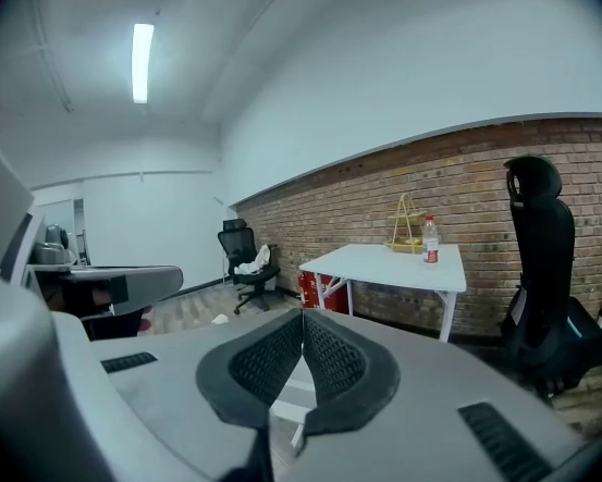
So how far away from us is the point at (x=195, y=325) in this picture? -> Estimated at 5.2 feet.
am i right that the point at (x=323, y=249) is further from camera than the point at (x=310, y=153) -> yes
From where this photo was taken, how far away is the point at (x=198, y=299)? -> That's 7.4 feet.
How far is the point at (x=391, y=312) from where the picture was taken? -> 3.9 feet or so.
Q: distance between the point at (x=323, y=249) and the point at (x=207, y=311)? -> I get 5.5 feet.
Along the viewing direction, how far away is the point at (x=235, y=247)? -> Depth: 6.8 feet.
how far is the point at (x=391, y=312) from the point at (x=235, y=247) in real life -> The distance is about 6.2 feet.
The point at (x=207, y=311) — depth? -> It's 6.2 feet away.
